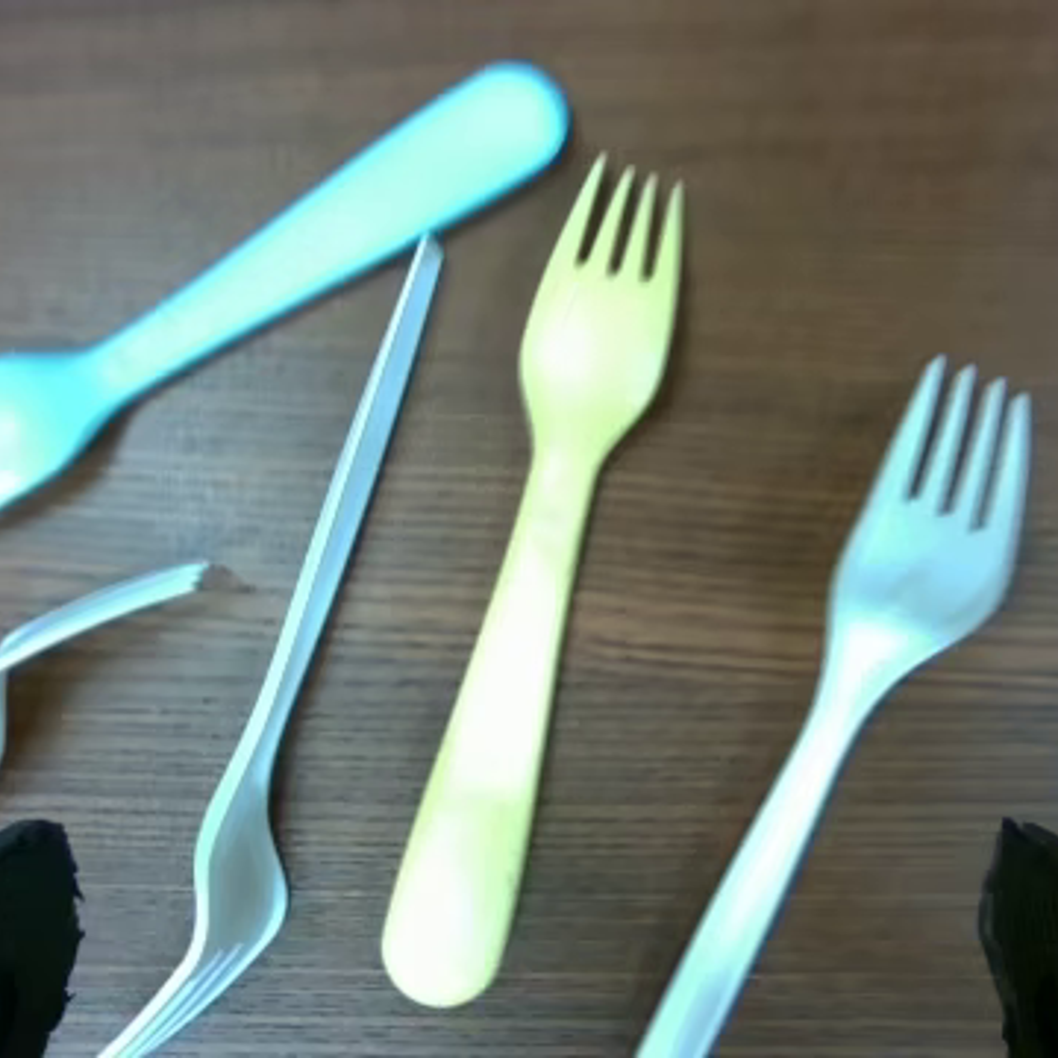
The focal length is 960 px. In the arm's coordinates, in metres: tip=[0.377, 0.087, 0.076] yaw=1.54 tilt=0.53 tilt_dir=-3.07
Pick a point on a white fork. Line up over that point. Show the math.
White fork: at (927, 562)
Going straight down, the gripper lands at: (555, 744)
Gap right in the image ≈ 0.065 m
Gap up in the image ≈ 0.034 m
Image right, in the arm's axes = (cos(yaw), sin(yaw)) = (cos(1.54), sin(1.54)) = (0.031, 1.000)
Image up, in the arm's axes = (-sin(yaw), cos(yaw)) = (-1.000, 0.031)
Move = gap right · image right + gap up · image up = 0.065 · (0.031, 1.000) + 0.034 · (-1.000, 0.031) = (-0.032, 0.066) m
New position = tip + move = (0.377, 0.087) + (-0.032, 0.066) = (0.345, 0.153) m
Length of the move = √((-0.032)² + 0.066²) = 0.073 m
Lined up before moving (within 0.02 m)? 0.073 ≥ 0.02, so no
